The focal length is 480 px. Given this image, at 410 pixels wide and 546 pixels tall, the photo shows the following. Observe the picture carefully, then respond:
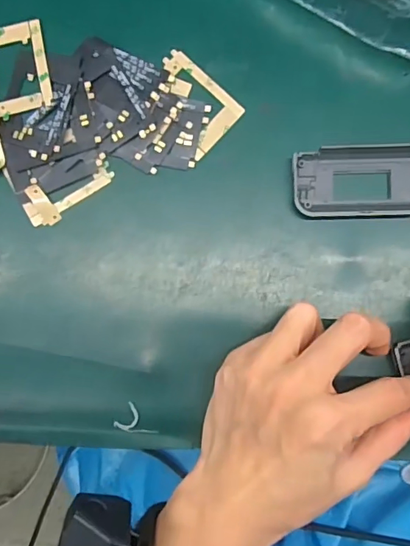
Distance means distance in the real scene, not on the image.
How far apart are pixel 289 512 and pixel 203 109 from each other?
0.705ft

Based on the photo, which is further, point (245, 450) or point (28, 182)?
point (28, 182)

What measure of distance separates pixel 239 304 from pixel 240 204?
0.185 feet

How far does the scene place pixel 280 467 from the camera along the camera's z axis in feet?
0.702

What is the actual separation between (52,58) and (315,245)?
186 millimetres

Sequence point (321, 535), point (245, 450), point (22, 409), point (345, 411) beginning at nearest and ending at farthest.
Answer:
point (345, 411), point (245, 450), point (22, 409), point (321, 535)

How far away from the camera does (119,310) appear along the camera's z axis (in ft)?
0.888

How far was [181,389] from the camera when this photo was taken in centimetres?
26.2

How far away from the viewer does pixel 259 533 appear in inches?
8.79

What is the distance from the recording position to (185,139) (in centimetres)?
27.6

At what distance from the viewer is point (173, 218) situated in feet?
0.899

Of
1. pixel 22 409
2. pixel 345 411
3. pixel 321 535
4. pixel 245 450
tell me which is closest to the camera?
pixel 345 411

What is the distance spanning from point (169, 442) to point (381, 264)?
0.155m

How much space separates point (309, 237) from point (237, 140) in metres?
0.068

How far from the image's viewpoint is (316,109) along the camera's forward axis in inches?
11.02

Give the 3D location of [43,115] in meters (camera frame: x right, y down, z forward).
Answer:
(-0.094, -0.091, 0.277)

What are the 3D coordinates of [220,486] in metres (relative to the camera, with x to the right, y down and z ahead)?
(0.008, 0.105, 0.233)

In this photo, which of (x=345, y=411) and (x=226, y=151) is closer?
(x=345, y=411)

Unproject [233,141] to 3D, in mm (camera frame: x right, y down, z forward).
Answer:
(16, -75, 278)

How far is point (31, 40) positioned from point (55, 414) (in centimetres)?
21.7

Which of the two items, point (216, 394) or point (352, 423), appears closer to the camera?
point (352, 423)

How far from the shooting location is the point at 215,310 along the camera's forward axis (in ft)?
0.885

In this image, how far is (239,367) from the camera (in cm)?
23.8
